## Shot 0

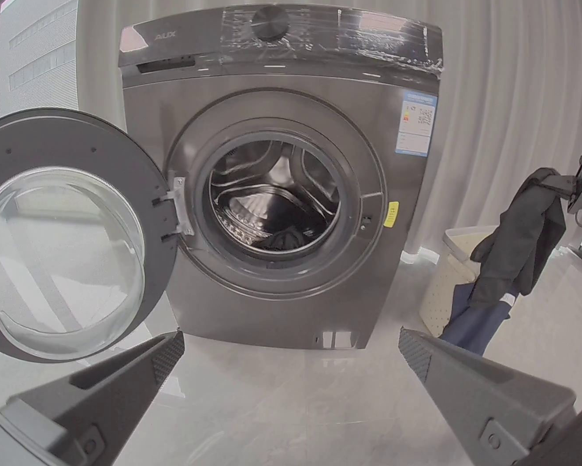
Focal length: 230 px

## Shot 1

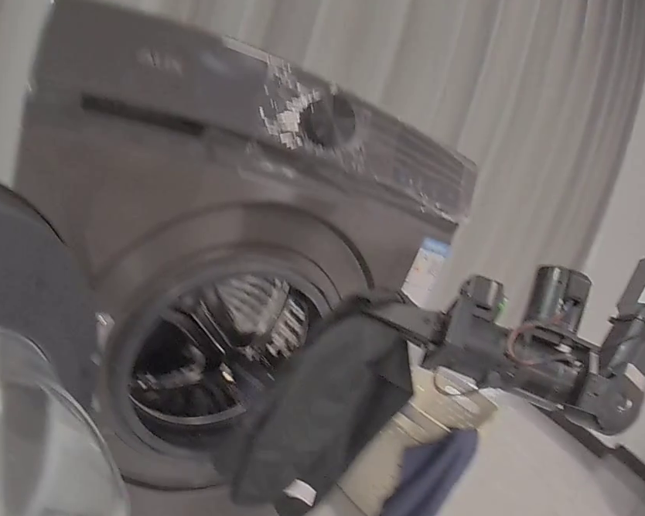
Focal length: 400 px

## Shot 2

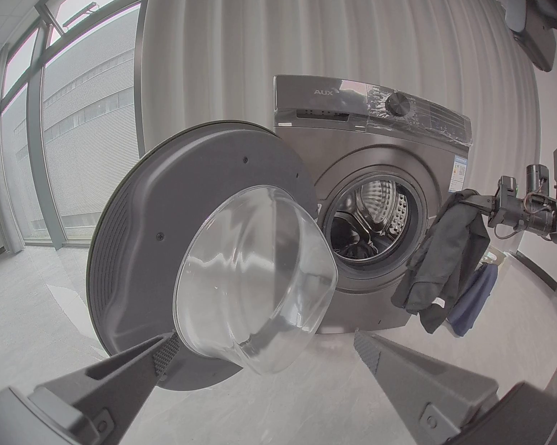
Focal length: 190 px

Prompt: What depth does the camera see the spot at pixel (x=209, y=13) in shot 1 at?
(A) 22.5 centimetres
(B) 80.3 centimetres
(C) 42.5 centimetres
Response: B

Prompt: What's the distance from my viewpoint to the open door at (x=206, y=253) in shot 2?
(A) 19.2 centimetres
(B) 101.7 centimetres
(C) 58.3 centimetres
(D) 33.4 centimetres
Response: A

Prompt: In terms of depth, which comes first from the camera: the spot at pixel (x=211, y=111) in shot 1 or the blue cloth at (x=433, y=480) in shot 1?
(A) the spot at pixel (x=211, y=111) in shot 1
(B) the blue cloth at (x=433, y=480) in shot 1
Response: A

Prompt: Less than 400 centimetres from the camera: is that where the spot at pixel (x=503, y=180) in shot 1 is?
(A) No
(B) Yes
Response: B

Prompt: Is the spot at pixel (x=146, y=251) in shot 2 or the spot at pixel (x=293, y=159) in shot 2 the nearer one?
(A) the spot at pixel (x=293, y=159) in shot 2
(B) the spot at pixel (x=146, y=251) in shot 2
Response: B

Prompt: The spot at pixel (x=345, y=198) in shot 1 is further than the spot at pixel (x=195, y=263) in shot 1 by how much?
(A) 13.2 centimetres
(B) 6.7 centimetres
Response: B

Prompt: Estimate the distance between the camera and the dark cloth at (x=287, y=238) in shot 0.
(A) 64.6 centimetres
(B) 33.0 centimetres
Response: A

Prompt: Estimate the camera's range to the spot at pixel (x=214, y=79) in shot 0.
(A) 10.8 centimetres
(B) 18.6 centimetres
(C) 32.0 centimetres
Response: C

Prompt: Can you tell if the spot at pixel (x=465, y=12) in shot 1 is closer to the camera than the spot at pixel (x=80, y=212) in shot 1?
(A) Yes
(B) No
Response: B

